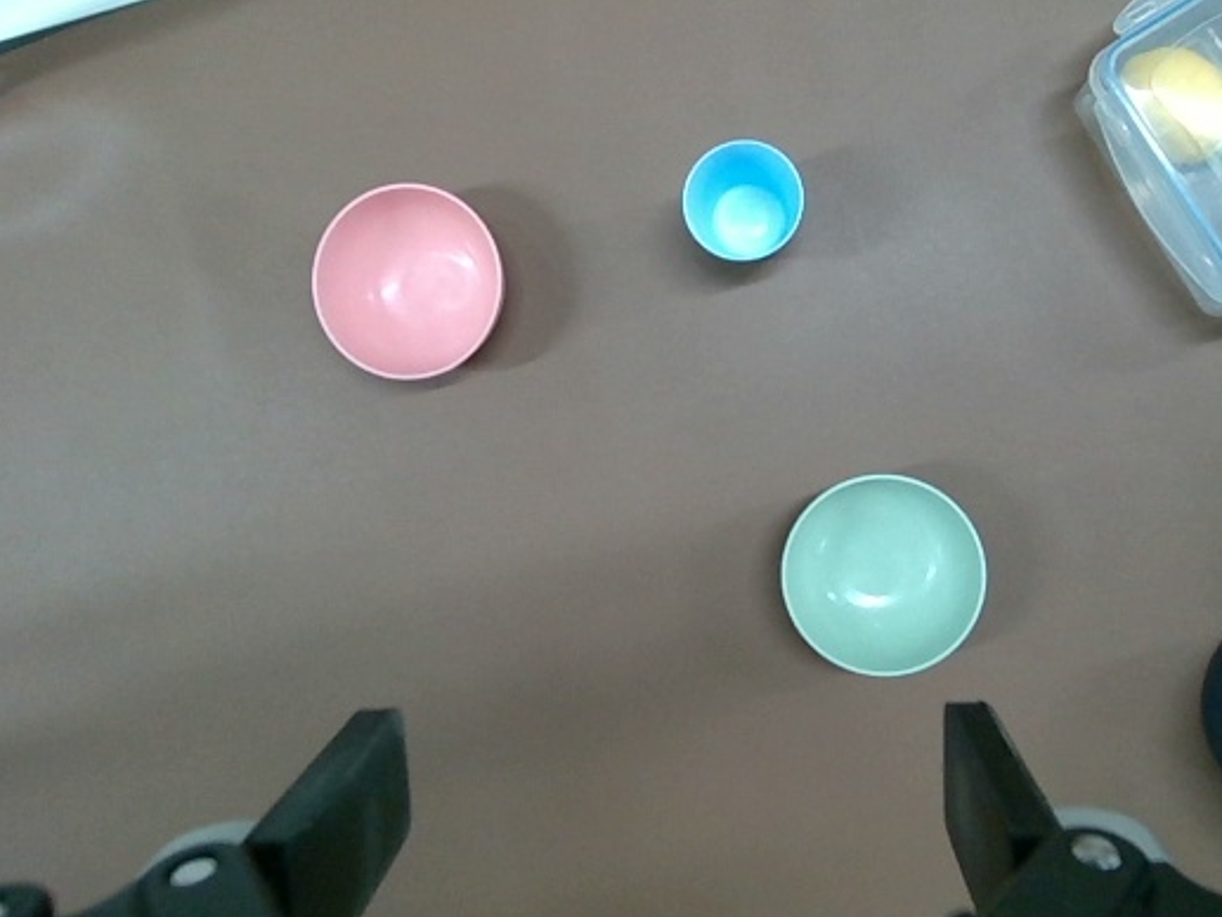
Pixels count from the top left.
**Where would you grab the green bowl at pixel (x=882, y=568), its right or left side, to pull it out toward the nearest side edge of the image?
a. left
b. right**
b.

**If the robot turned its wrist camera as little as possible so that the green bowl at pixel (x=882, y=568) just slipped out of view, would it turn right or left?
a. left
b. right**
a.

